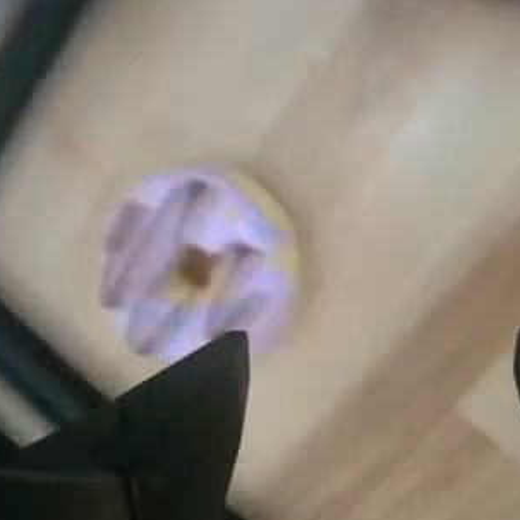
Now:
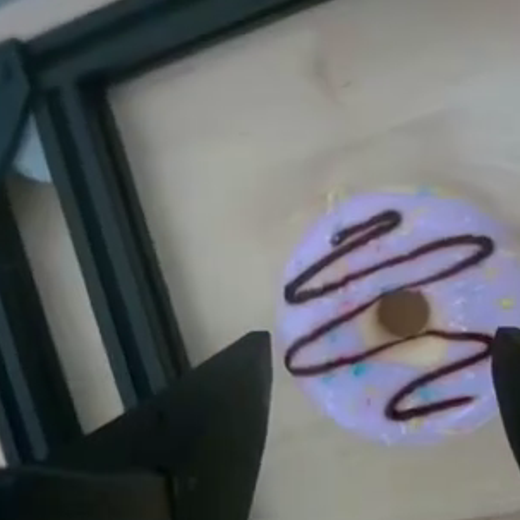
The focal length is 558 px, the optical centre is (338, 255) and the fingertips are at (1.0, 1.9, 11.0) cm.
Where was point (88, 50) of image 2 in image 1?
out of view
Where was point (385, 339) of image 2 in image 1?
[183, 291]
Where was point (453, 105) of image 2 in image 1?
[170, 102]
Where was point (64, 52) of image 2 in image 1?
out of view
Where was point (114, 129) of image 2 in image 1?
out of view
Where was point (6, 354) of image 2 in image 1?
out of view
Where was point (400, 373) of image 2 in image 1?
[206, 307]
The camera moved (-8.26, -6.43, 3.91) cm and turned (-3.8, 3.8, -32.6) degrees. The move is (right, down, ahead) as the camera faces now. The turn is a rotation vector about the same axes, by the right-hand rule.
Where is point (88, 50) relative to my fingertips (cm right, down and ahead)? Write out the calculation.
Same point in image 1: out of view, so can't triangulate
Depth ≈ 20.2 cm
Right of the camera = (x − centre x) × depth / focal length = (88 − 338) × 20.2 / 558 = -9.1 cm
Down from the camera = (y − centre y) × depth / focal length = (50 − 255) × 20.2 / 558 = -7.4 cm
Offset = (right, down, depth) − fingertips = (-9.1, -7.4, 20.2) − (1.0, 1.9, 11.0) = (-10.1, -9.3, 9.2) cm
Would the fingertips close on that exact spot? no
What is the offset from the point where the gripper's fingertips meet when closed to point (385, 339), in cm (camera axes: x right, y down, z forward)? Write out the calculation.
Same point in image 1: (183, 291)
Lens distortion: small
Corrected for the turn = (183, 291) rotated by (3.8, -3.8, 32.6) degrees = (159, 155)
Disparity in x = 159 − 385 = -226 px
Pixels from centre = 159 − 338 = -179 px
Depth = (focal length × move right − pixels from centre × move ahead) / disparity = (558 × (-8.26) − (-179) × 3.91) / (-226) = (-4609.08 − (-699.89)) / (-226) = -3909.19 / (-226) = 17.3 cm
Right of the camera = (x − centre x) × depth / focal length = (385 − 338) × 17.3 / 558 = 1.5 cm
Down from the camera = (y − centre y) × depth / focal length = (339 − 255) × 17.3 / 558 = 2.6 cm
Offset = (right, down, depth) − fingertips = (1.5, 2.6, 17.3) − (1.0, 1.9, 11.0) = (0.5, 0.7, 6.3) cm
Would the fingertips close on that exact spot? no
